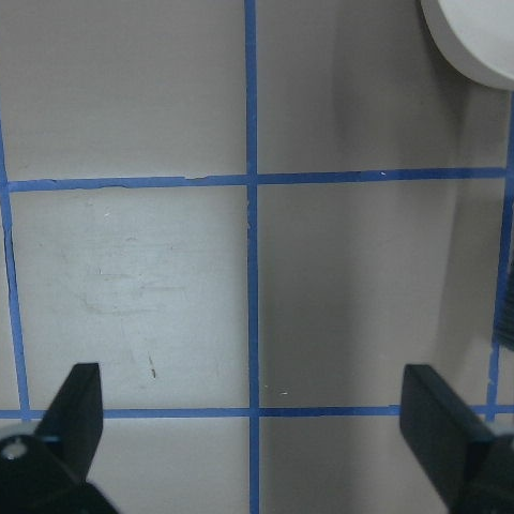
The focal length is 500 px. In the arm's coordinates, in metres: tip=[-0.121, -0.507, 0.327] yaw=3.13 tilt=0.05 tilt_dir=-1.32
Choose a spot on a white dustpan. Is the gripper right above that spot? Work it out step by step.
White dustpan: pixel (496, 40)
Where the gripper would land: (239, 241)
Offset right in the image ~ 0.229 m
Offset up in the image ~ 0.179 m
Image right, in the arm's axes = (cos(yaw), sin(yaw)) = (cos(3.13), sin(3.13)) = (-1.000, 0.012)
Image up, in the arm's axes = (-sin(yaw), cos(yaw)) = (-0.012, -1.000)
Move = offset right * image right + offset up * image up = 0.229 * (-1.000, 0.012) + 0.179 * (-0.012, -1.000) = (-0.231, -0.176) m
New position = tip + move = (-0.121, -0.507) + (-0.231, -0.176) = (-0.352, -0.683) m
Length of the move = sqrt((-0.231)**2 + (-0.176)**2) = 0.290 m
Lined up (within 0.02 m)? 0.290 >= 0.02, so no
